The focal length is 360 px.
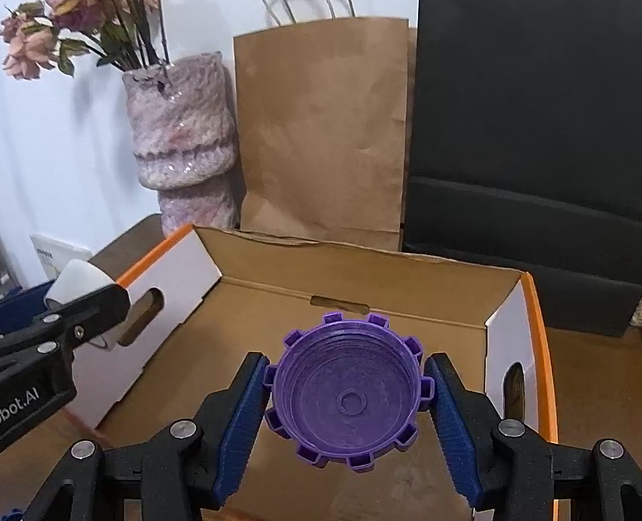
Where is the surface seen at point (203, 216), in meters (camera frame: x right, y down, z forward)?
(-0.145, -0.054, 0.422)

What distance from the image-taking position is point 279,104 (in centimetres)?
35.2

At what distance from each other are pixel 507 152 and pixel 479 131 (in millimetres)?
28

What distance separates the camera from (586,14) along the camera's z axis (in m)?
0.161

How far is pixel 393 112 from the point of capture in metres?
0.309

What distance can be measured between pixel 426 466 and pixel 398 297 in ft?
0.507

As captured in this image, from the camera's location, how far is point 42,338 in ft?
0.311

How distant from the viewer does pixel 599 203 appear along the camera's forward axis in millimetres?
227

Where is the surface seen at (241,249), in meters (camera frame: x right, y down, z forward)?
(-0.079, -0.011, 0.350)

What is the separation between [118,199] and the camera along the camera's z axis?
62.1cm

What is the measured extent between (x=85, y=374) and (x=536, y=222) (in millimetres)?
385

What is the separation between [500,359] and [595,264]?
12.9cm

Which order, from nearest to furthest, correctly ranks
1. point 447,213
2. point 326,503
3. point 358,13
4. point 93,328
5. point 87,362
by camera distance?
point 93,328 < point 326,503 < point 87,362 < point 447,213 < point 358,13

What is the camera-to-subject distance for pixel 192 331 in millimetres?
319

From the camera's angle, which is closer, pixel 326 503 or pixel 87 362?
pixel 326 503

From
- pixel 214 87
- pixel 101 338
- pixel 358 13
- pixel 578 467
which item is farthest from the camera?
pixel 214 87

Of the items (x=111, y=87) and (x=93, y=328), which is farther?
(x=111, y=87)

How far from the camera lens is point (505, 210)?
0.878 feet

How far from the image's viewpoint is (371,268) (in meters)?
0.309

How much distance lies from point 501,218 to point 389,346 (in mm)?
216

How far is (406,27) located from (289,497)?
385mm

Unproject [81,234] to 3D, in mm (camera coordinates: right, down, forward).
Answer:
(-605, -66, 753)

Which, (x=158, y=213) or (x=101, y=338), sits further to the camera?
(x=158, y=213)
